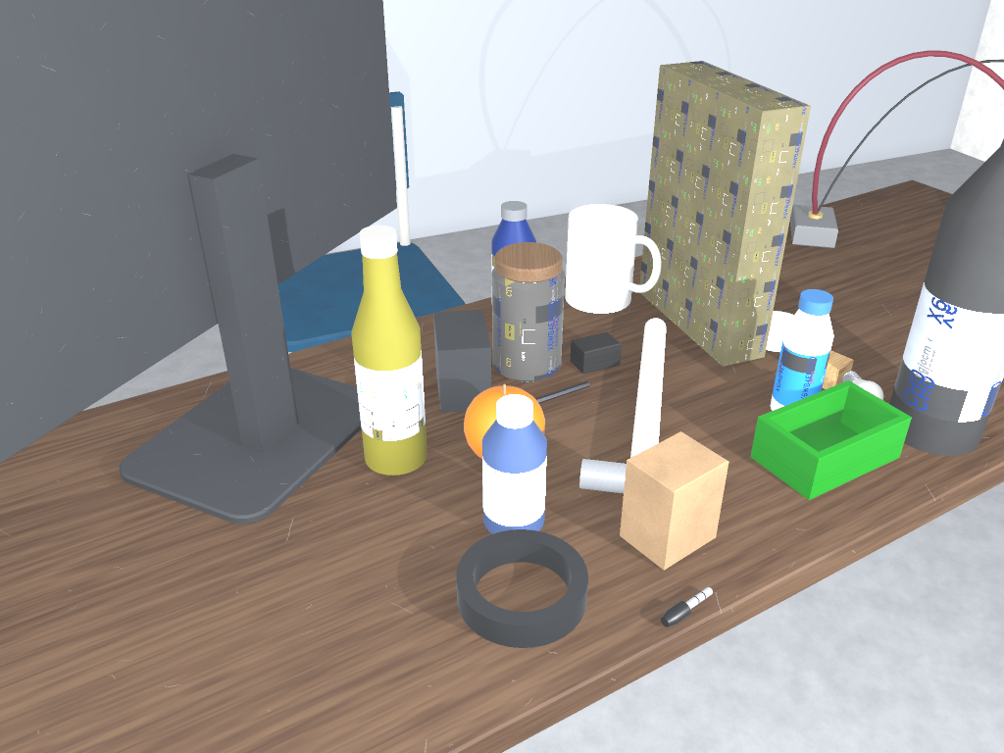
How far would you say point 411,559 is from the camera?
737mm

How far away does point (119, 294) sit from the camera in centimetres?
67.3

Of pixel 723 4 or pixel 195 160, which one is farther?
pixel 723 4

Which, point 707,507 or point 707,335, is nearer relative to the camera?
point 707,507

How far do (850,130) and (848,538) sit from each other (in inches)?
150.26

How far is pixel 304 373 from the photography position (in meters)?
0.962

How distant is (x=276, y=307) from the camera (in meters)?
0.806

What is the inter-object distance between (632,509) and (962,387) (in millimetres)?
339

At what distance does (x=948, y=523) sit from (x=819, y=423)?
1.469 metres

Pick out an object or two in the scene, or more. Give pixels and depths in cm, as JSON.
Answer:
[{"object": "bottle", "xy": [804, 350], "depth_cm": 85.9}, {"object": "box", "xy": [673, 499], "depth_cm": 68.5}]

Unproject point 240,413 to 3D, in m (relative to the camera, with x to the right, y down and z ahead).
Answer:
(-0.243, 0.034, 0.827)

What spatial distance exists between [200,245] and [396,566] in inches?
12.26

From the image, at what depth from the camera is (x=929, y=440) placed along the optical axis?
0.852m

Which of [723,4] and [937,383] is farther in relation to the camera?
[723,4]

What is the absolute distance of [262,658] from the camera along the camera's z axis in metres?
0.652

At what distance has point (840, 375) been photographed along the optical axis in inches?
36.94

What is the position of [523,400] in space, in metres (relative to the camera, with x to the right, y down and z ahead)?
(0.017, 0.019, 0.719)

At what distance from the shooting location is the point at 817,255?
123.7 centimetres
